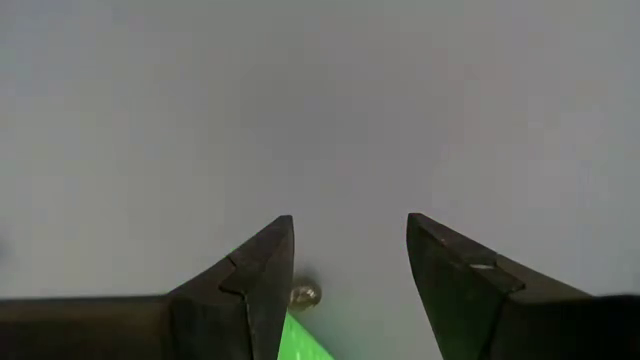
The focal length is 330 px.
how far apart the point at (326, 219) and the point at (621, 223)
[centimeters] 16.0 cm
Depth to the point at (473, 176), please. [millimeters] 159 mm
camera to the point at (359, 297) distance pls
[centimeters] 18.0 cm
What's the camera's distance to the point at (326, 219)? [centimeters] 16.2 cm
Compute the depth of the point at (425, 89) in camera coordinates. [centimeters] 14.3 cm
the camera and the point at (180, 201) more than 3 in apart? Yes
